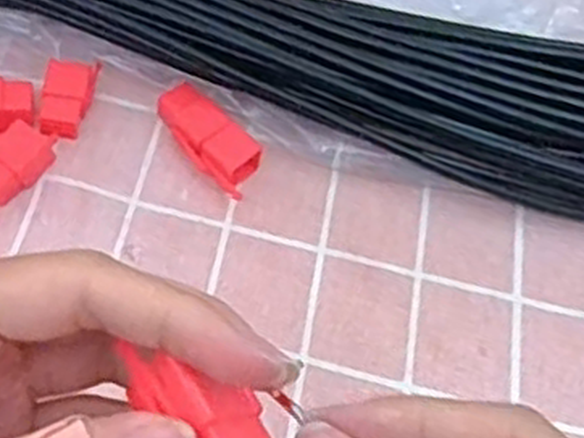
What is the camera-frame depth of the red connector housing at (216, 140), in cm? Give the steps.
Edges: (161, 93), (250, 176)
Actual size parallel to the image plane ≈ 5.1 cm
Size in pixels = sqrt((250 - 161)^2 + (176 - 93)^2) = 122 px
Focal length ≈ 910 px
Distance = focal length * actual size / size in pixels = 910 * 5.1 / 122 = 38.0 cm
